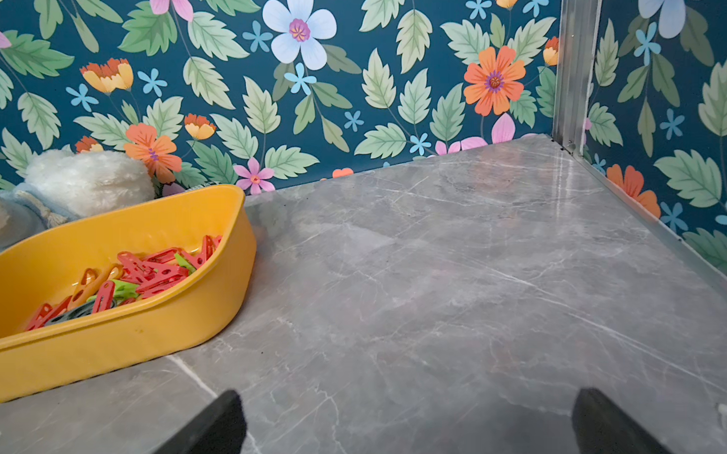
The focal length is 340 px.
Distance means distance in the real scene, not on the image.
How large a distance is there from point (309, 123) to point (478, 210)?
0.859 feet

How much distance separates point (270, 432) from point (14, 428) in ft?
0.69

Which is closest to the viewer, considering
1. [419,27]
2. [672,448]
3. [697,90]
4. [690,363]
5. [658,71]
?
[672,448]

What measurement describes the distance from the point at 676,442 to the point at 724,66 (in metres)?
0.28

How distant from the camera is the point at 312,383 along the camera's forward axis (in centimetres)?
24.8

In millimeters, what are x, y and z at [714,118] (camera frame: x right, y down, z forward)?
(306, -89, 260)

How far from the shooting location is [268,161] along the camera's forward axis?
51.1cm

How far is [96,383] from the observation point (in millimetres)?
305

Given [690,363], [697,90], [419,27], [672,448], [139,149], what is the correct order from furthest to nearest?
[139,149], [419,27], [697,90], [690,363], [672,448]

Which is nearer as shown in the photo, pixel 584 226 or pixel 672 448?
pixel 672 448

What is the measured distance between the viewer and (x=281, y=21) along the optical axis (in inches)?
16.55

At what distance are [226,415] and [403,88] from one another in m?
0.43

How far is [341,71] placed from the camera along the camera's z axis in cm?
44.3

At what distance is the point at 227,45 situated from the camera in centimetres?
43.8

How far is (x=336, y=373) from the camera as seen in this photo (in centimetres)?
25.0

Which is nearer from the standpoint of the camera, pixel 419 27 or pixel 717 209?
pixel 717 209

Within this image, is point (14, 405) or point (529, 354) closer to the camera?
point (529, 354)

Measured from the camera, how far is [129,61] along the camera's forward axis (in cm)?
45.4

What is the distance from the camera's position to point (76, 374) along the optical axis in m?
0.30

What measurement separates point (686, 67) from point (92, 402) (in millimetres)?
569

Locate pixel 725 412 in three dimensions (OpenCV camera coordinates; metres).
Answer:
(0.197, 0.095, 0.166)

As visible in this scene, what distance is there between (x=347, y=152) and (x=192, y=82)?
21.6cm

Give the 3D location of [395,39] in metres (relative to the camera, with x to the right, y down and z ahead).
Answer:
(0.043, -0.224, 0.421)
